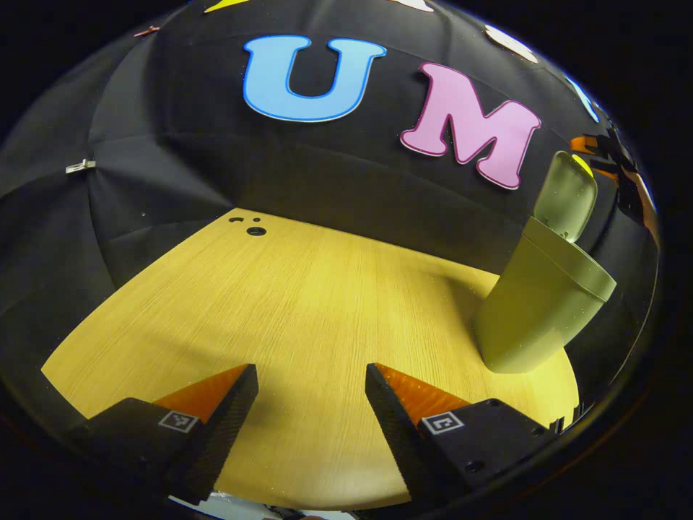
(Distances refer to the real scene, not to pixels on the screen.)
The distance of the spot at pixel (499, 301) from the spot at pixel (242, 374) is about 17.4 inches.
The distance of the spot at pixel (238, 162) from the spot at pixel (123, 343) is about 22.2 inches.
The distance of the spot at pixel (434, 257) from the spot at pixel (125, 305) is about 32.2 inches.
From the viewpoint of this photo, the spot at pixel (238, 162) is 21.0 inches away.
